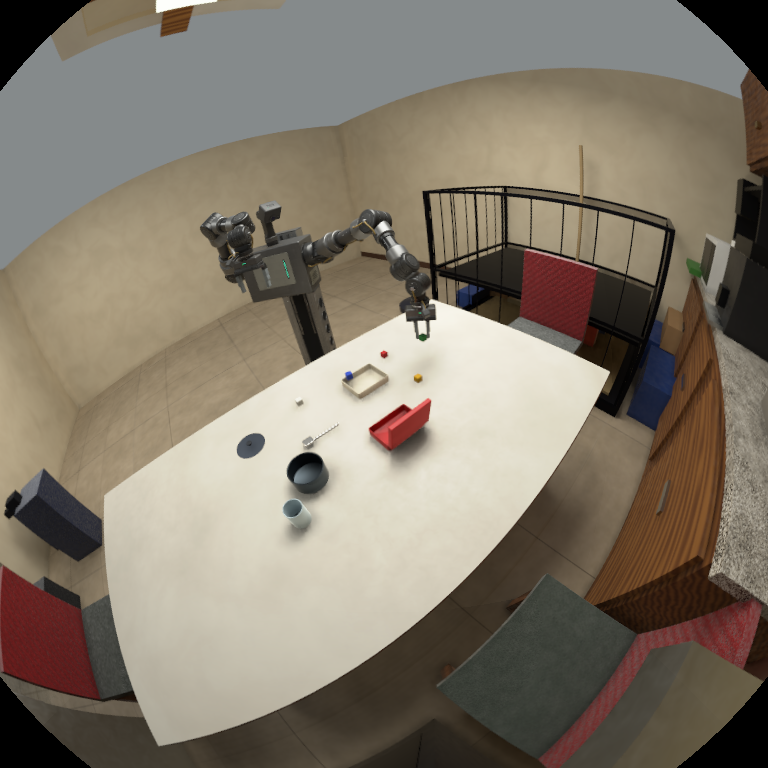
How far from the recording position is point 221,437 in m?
0.98

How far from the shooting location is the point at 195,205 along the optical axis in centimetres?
307.5

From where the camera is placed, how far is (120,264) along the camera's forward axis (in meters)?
2.69

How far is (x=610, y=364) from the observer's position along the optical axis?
1.89m

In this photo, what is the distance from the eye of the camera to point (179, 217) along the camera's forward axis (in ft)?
9.86

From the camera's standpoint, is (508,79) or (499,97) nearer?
(508,79)

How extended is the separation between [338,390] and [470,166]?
10.790 feet

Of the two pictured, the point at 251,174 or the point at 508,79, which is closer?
the point at 508,79

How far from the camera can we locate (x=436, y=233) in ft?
12.21

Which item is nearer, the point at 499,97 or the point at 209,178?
the point at 499,97

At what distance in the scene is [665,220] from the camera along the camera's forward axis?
1394mm

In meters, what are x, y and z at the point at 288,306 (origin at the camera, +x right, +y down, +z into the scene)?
(-0.566, -0.460, 1.621)

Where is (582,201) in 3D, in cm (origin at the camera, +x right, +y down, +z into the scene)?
(177.0, -162.8, 180.5)

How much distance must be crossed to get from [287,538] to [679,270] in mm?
3378

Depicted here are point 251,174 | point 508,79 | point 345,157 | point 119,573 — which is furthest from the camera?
point 345,157

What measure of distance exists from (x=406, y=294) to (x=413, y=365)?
8.579ft

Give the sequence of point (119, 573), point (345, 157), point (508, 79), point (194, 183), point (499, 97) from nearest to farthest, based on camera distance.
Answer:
1. point (119, 573)
2. point (508, 79)
3. point (499, 97)
4. point (194, 183)
5. point (345, 157)

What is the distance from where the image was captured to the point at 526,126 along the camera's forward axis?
73.87 inches

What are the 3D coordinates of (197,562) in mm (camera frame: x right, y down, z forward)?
(-527, 504, 594)

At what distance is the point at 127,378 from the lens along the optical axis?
3239mm

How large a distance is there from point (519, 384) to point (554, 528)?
33.39 inches

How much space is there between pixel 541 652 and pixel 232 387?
2890 mm

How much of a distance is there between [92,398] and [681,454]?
6.36 metres
